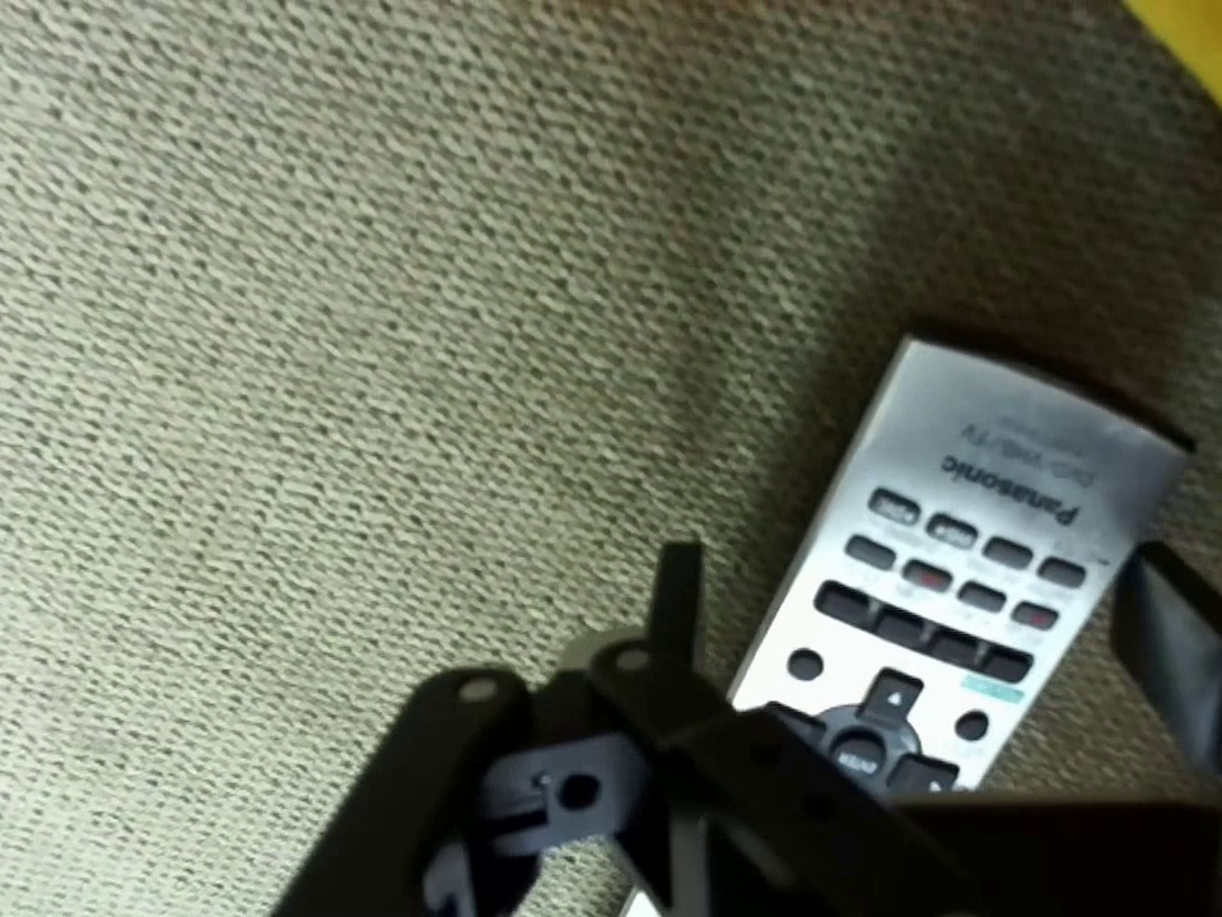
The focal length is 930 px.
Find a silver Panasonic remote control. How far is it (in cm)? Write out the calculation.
Location: (1004, 482)
Opposite edges: (818, 510), (1075, 637)
Size in the image = √((1075 - 818)² + (637 - 510)²) = 287 px
Physical size ≈ 4.9 cm
Distance = focal length × physical size / size in the image = 930 × 4.9 / 287 = 15.9 cm
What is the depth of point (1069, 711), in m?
0.19
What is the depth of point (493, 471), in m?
0.17
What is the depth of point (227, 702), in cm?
18.9
